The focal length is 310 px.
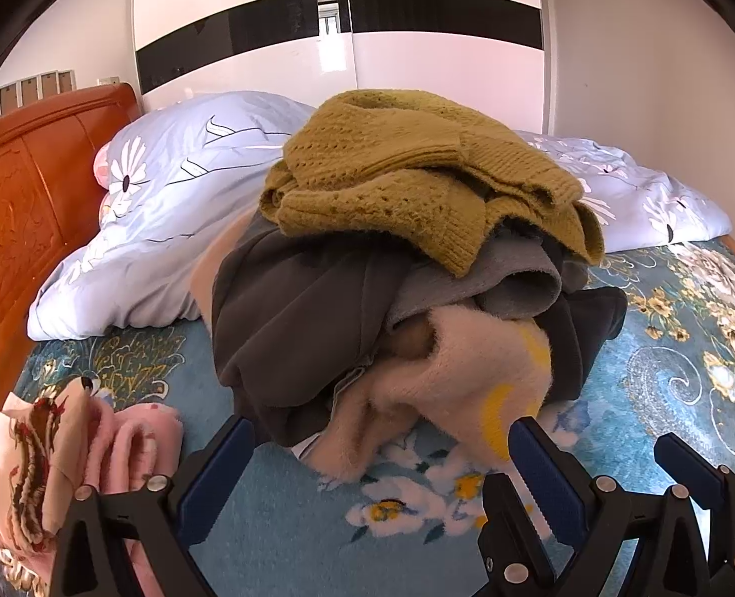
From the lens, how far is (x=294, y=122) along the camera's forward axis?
0.694 m

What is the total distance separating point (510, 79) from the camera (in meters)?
1.223

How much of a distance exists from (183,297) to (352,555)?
284 mm

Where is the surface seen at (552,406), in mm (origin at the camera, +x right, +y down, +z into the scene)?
(134, 76, 184)

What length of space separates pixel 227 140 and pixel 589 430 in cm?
75.6

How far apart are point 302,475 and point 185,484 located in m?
0.116

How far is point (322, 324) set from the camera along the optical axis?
4.96 inches

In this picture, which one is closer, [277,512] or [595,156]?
[277,512]

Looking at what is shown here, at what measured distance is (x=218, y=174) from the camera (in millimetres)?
491

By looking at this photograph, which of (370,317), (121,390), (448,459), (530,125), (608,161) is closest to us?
(370,317)

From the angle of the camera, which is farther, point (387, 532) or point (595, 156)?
point (595, 156)

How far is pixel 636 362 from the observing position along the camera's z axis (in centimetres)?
20.1

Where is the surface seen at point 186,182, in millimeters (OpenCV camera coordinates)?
(-346, -229, 488)

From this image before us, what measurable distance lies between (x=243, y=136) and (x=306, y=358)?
641 millimetres

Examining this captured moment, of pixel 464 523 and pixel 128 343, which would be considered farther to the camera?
pixel 128 343

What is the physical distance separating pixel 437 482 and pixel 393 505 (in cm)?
2.9

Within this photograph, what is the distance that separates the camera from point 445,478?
15.6cm

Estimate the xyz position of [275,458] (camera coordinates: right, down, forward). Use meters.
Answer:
(-0.061, 0.103, 0.175)

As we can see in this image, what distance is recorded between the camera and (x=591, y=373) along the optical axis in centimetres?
20.1

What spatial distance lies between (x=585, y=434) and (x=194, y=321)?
370 millimetres

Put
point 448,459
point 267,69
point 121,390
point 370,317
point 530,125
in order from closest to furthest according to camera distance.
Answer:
1. point 370,317
2. point 448,459
3. point 121,390
4. point 267,69
5. point 530,125

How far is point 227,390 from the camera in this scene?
0.715 ft

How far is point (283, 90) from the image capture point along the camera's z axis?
3.800ft
